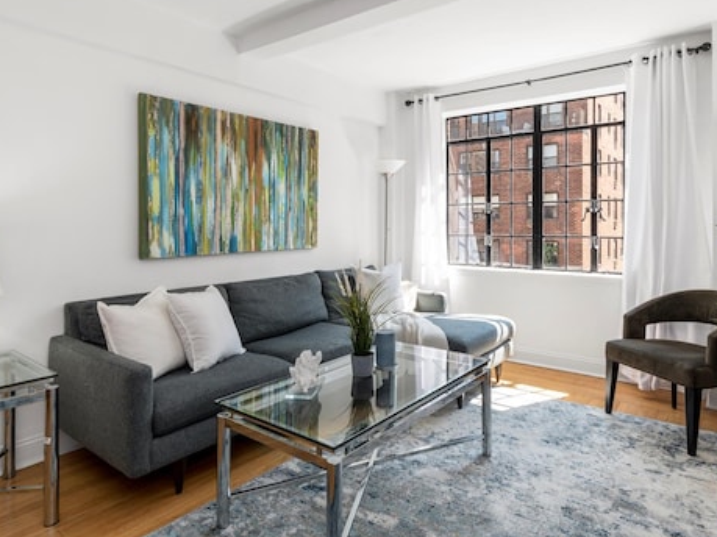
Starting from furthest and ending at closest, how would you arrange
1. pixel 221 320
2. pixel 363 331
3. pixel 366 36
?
pixel 366 36
pixel 221 320
pixel 363 331

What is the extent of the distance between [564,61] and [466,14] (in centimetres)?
133

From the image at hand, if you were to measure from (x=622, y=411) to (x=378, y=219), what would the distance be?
2829mm

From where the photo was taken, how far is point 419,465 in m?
2.51

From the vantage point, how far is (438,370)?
2503 mm

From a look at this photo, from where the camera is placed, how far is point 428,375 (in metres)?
2.44

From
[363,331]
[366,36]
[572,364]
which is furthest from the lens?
[572,364]

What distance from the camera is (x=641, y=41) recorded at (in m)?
3.49

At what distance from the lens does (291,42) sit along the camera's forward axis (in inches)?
126

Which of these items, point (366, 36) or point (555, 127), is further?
point (555, 127)

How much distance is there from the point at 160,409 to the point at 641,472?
233cm

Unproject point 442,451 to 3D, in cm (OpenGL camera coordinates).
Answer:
(46, -99, -265)

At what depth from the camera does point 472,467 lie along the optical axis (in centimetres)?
248

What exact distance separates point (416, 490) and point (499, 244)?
2.86 meters

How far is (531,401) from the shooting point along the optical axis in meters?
3.40

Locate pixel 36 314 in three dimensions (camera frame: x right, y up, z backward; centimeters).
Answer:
(-170, -24, -270)

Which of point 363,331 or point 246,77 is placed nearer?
point 363,331

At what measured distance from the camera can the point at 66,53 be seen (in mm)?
2735

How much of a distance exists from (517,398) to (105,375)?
261 centimetres

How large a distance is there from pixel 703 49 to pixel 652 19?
1.69 ft

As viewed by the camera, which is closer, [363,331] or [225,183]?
[363,331]

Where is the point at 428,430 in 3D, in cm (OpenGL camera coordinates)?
(43, -96, -293)

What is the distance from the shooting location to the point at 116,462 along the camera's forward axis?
2.25 metres
